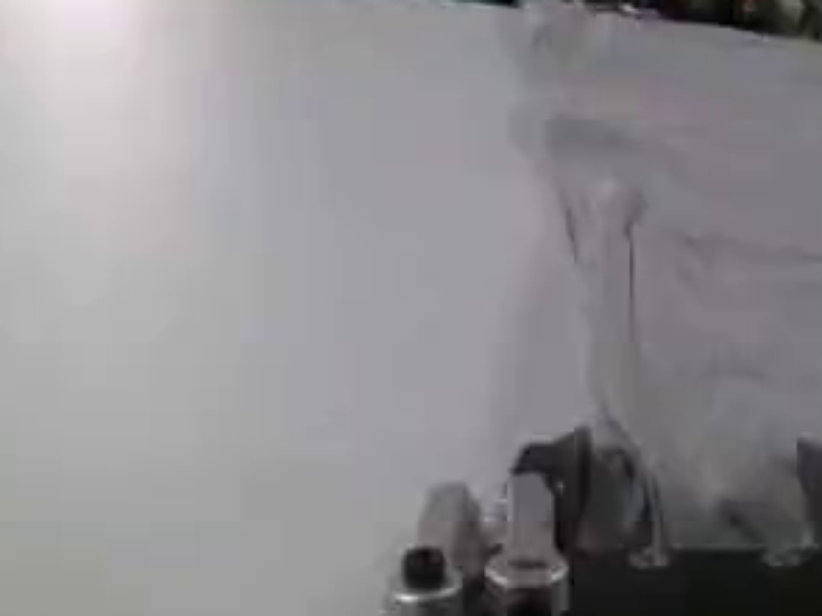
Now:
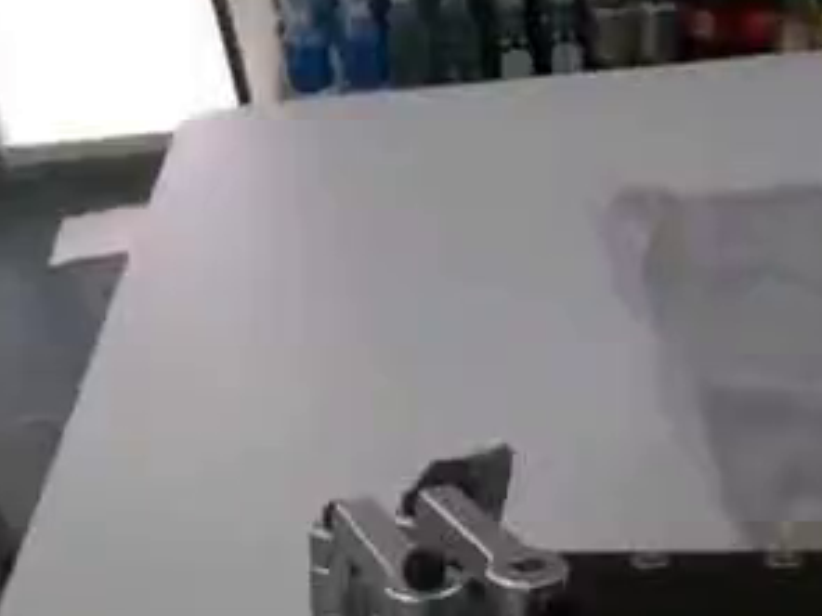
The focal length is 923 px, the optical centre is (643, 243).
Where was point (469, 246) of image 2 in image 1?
[258, 155]
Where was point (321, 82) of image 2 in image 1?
hidden
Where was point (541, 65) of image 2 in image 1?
hidden
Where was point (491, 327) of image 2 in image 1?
[237, 253]
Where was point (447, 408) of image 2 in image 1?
[118, 343]
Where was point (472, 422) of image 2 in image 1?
[144, 368]
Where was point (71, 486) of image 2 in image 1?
out of view
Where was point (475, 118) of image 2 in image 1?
[339, 24]
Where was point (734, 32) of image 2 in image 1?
hidden
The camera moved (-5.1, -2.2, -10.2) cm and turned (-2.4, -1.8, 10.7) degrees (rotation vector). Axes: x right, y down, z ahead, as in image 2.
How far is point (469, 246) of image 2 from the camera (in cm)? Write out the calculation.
Same point in image 1: (258, 155)
Lens distortion: small
Corrected for the turn = (258, 155) rotated by (2.4, 1.8, -10.7) degrees = (277, 187)
Disparity in x = 277 − 469 = -192 px
Pixels from centre = 277 − 643 = -366 px
Depth = (focal length × move right − pixels from centre × move ahead) / disparity = (923 × (-5.1) − (-366) × (-10.2)) / (-192) = (-4707.3 − 3733.2) / (-192) = -8440.5 / (-192) = 44.0 cm
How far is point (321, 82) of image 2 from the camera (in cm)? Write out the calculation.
Same point in image 1: hidden, so can't triangulate
Depth ≈ 129.0 cm
